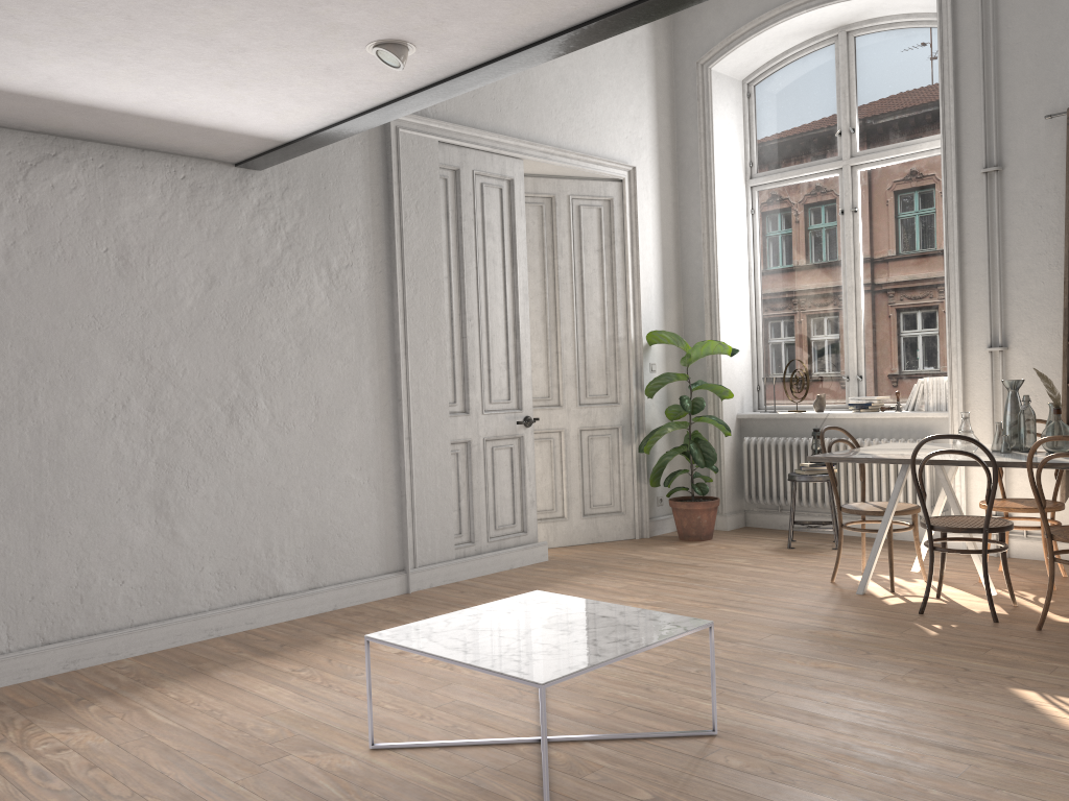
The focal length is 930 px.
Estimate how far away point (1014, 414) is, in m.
5.002
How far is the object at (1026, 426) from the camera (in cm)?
491.3
